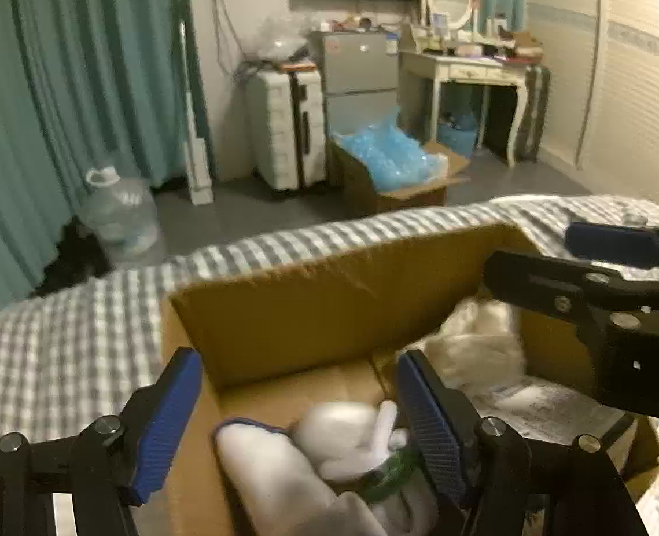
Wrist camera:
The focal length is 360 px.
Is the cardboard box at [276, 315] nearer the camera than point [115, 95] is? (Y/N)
Y
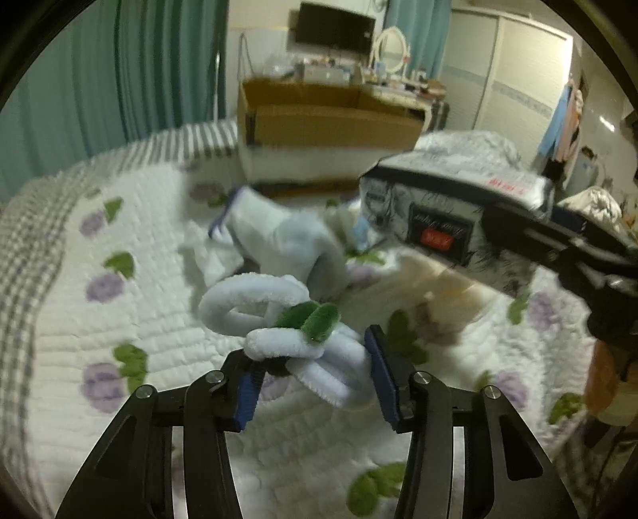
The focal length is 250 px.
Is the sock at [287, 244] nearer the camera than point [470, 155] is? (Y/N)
Y
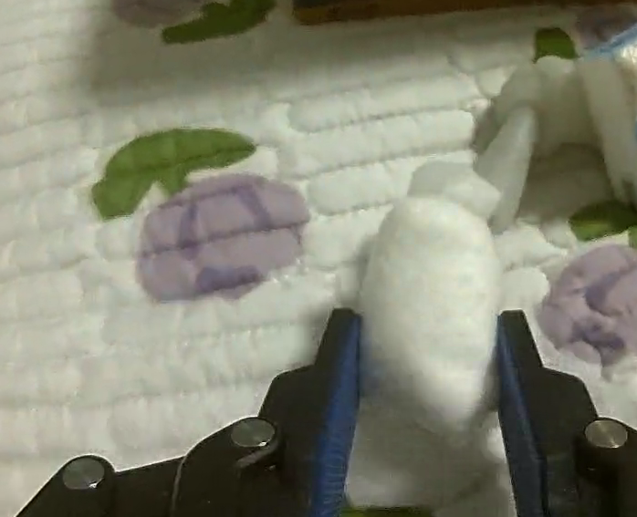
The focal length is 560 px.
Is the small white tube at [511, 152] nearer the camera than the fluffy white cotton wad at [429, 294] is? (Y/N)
N
